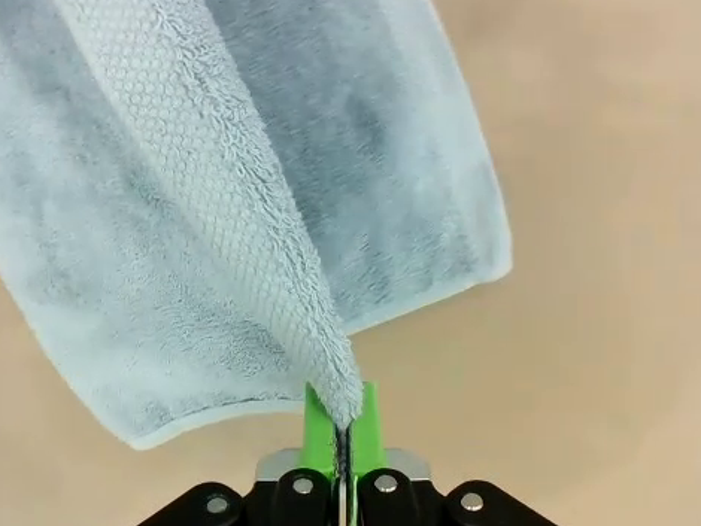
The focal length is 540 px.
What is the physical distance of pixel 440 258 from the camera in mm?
213

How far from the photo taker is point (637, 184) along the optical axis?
0.214m

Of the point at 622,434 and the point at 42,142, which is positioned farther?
the point at 622,434

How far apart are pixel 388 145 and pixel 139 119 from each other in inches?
4.14

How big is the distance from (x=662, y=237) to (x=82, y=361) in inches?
10.47

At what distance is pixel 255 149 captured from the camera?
0.370ft

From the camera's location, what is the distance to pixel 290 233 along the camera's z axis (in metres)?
0.119

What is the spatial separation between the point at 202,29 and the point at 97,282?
12.3cm

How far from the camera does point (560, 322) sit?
235 millimetres

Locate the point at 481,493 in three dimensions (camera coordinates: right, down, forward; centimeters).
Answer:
(2.6, 4.5, 9.8)

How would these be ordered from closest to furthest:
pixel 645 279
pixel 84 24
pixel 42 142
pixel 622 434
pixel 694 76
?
pixel 84 24 → pixel 42 142 → pixel 694 76 → pixel 645 279 → pixel 622 434

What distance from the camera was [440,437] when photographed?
252 millimetres

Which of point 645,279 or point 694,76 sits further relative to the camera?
point 645,279

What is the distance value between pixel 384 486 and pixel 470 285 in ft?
0.431

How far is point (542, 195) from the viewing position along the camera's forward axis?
0.210 meters

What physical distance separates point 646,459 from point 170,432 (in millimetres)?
280

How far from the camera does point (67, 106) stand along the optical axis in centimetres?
16.8

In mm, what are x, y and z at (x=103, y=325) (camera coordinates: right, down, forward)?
(-97, 24, 197)

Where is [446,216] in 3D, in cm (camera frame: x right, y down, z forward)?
(3.7, -1.8, 20.7)

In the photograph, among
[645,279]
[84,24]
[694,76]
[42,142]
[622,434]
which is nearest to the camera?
[84,24]

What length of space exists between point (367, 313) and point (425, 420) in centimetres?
6.7

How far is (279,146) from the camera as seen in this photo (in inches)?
7.38

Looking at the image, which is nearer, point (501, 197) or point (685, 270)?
point (501, 197)
